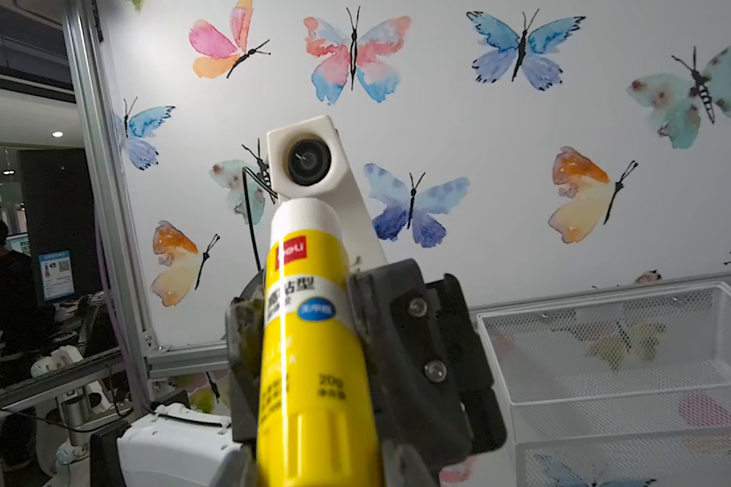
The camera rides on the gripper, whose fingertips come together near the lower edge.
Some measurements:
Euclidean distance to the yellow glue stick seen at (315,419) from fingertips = 0.012 m.
